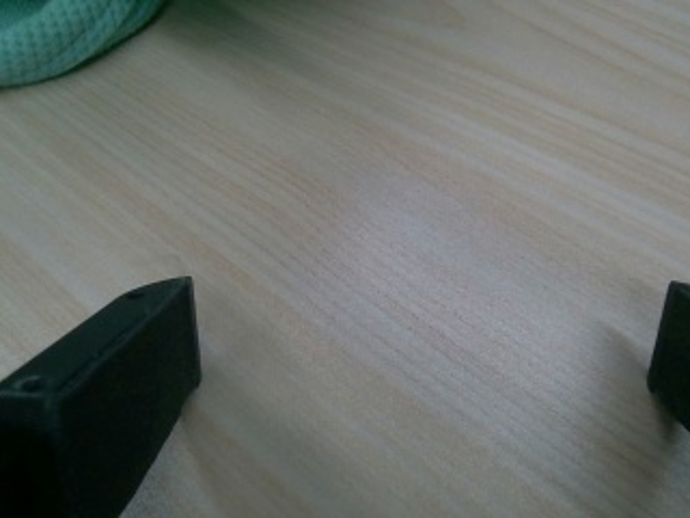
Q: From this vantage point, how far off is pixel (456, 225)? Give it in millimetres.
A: 113
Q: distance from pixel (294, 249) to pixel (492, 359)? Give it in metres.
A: 0.052
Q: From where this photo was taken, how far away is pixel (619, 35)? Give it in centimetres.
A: 13.9
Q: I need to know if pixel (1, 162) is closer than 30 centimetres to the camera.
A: Yes
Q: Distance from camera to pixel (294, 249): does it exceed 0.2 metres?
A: No
